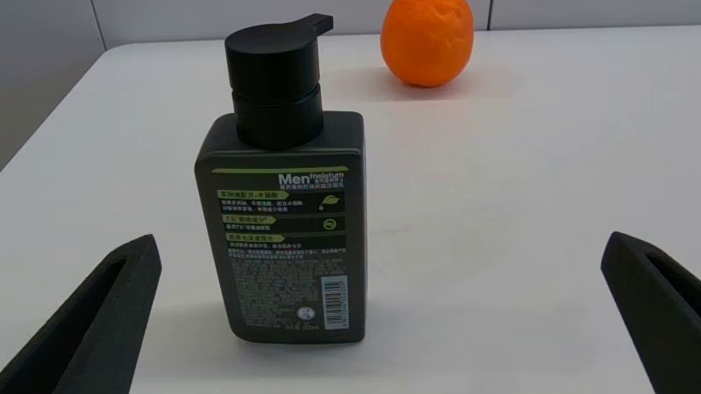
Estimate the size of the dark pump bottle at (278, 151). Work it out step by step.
Physical span ≈ 13.7 cm
Edges: (276, 24), (283, 342)
Apparent span = √((283 - 276)² + (342 - 24)²) = 318 px
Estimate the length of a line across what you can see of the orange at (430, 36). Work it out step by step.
Physical span ≈ 7.3 cm
Edges: (382, 30), (472, 43)
Apparent span = √((472 - 382)² + (43 - 30)²) = 91 px
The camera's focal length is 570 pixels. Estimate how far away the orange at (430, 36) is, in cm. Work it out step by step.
Depth = focal length · physical span / apparent span = 570 · 7.3 / 91 = 45.7 cm
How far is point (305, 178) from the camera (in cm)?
21.1
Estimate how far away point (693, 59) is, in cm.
51.2
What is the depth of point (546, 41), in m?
0.56
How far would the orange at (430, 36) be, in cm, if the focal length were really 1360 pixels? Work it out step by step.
Depth = focal length · physical span / apparent span = 1360 · 7.3 / 91 = 109.1 cm
